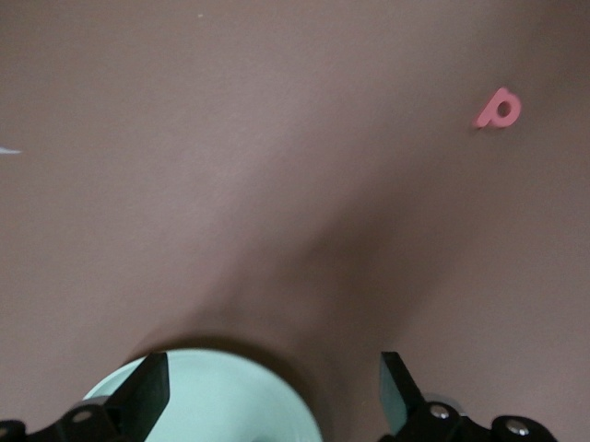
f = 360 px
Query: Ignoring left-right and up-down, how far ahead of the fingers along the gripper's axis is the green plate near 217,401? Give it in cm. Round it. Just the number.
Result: 11
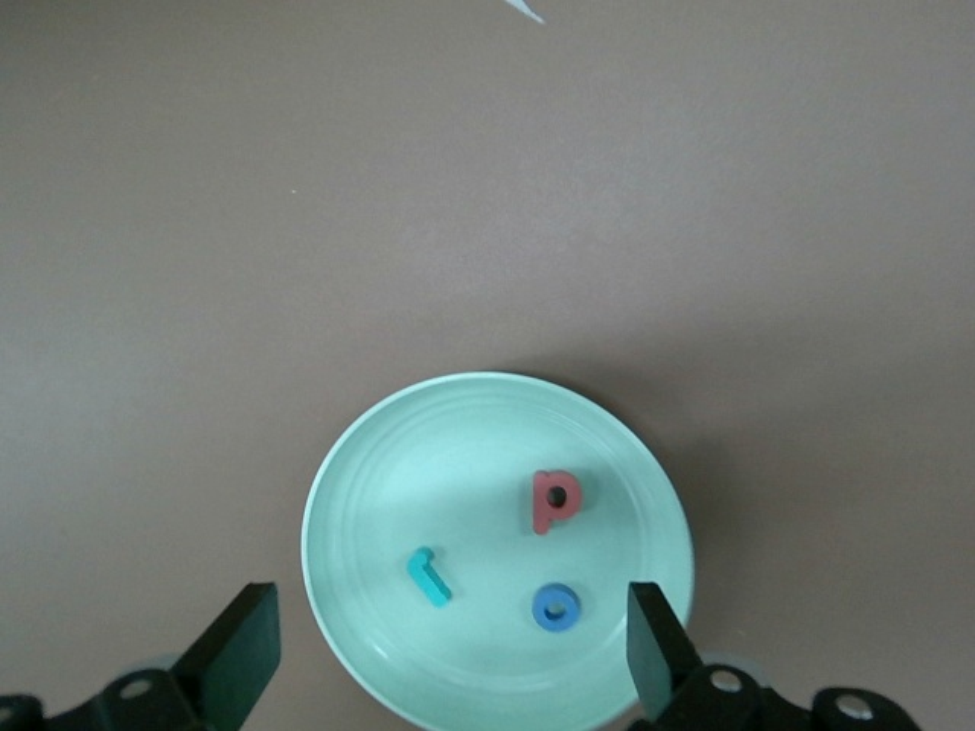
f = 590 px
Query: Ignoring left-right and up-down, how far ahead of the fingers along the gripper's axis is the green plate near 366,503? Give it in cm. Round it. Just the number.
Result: 15
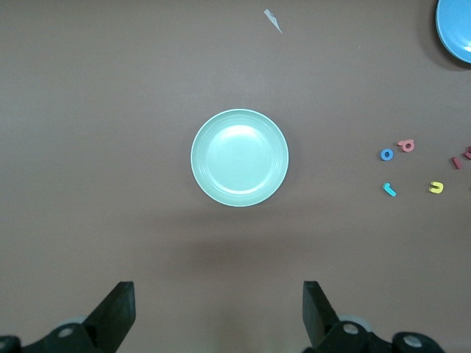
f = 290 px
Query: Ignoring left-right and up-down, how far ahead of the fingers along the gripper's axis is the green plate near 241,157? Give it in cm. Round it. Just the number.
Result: 44
